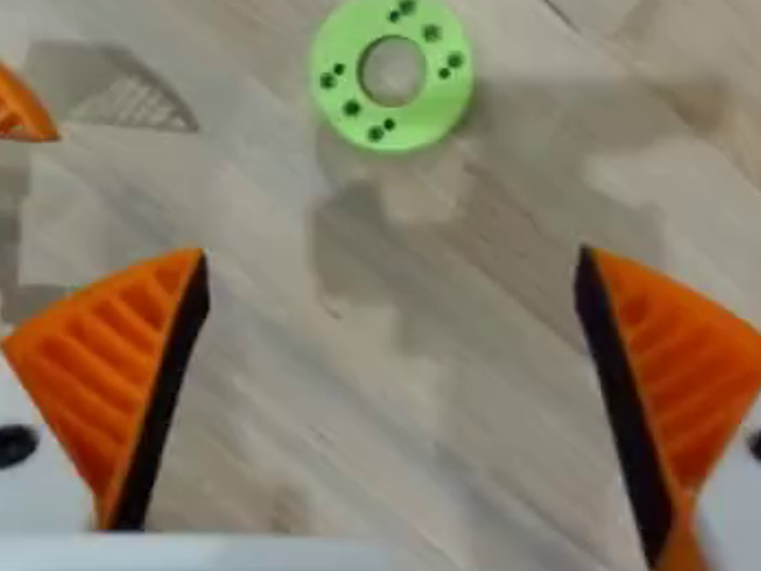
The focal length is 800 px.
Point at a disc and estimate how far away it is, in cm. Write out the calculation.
Position in the image: (391, 66)
Opposite edges: (310, 69), (470, 69)
Apparent span = 470 − 310 = 160 px
Physical span ≈ 8.6 cm
Distance from the camera = focal length × physical span / apparent span = 800 × 8.6 / 160 = 43.0 cm
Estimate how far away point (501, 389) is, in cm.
47.3
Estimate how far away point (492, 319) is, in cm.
46.7
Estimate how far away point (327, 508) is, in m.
0.489
